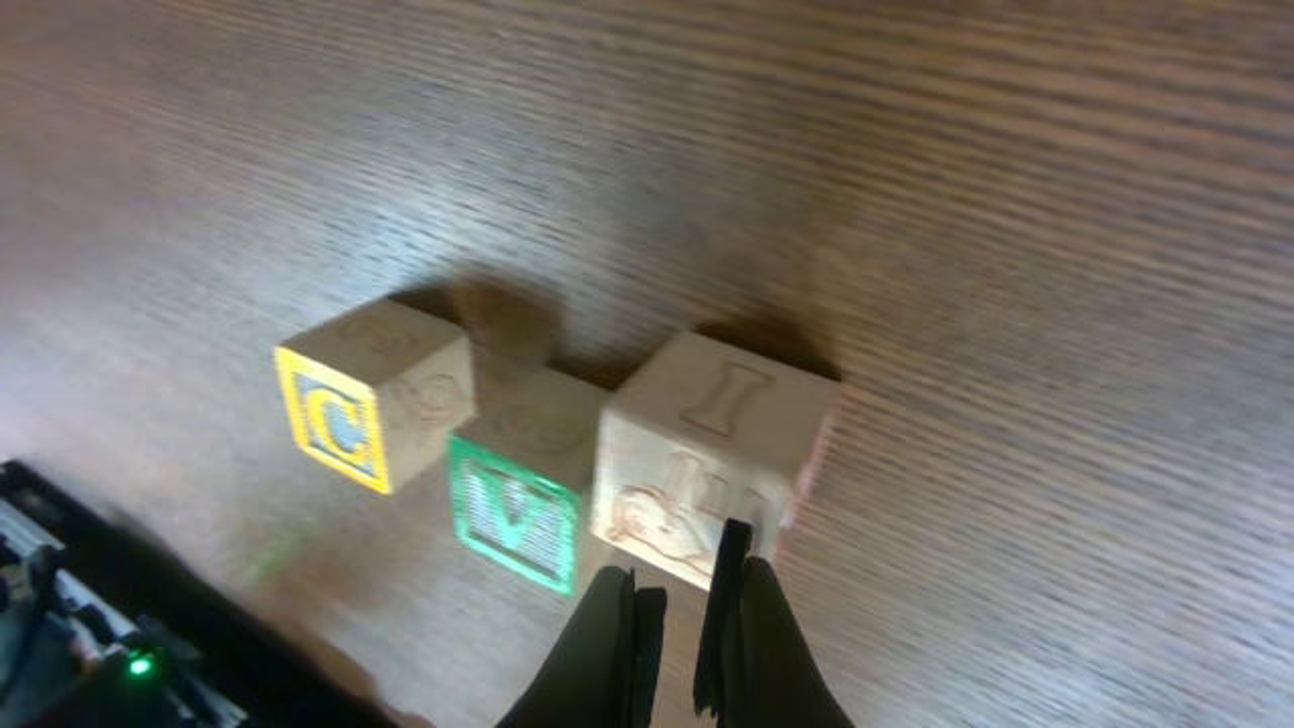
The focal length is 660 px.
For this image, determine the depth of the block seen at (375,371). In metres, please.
0.137 metres.
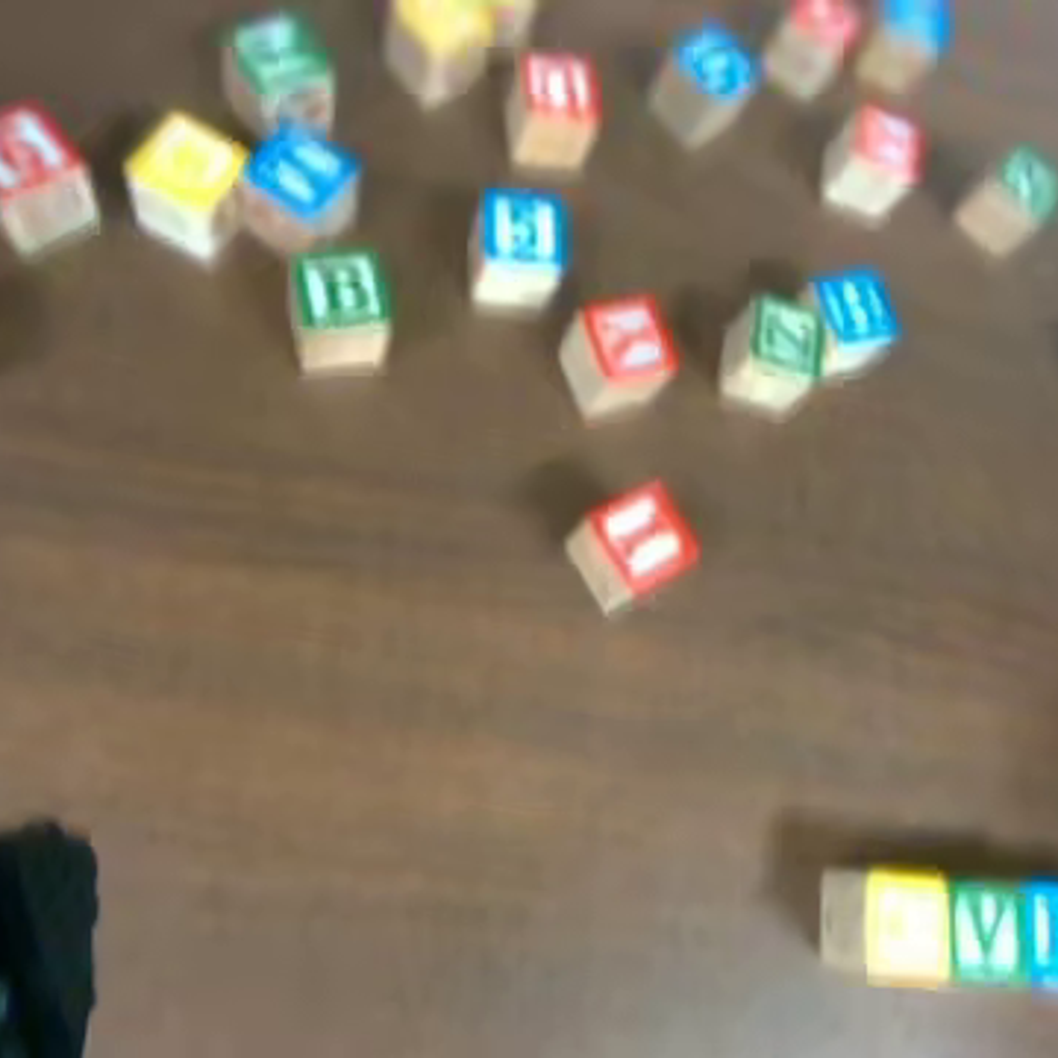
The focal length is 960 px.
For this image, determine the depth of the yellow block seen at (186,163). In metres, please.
0.324 metres.
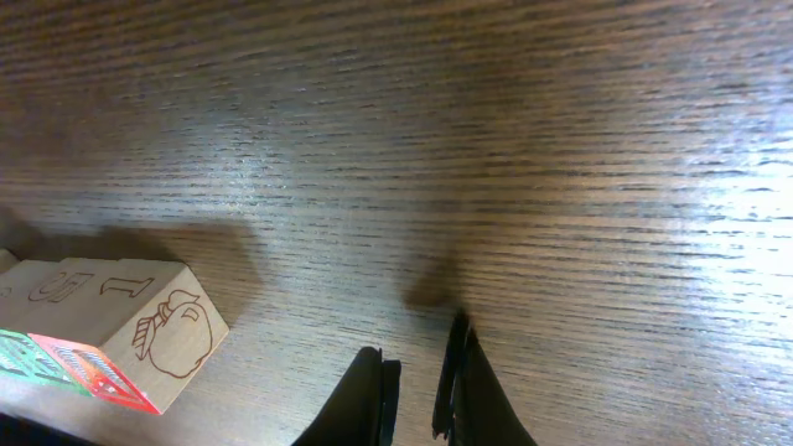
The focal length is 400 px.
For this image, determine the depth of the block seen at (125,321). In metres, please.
0.100 metres.
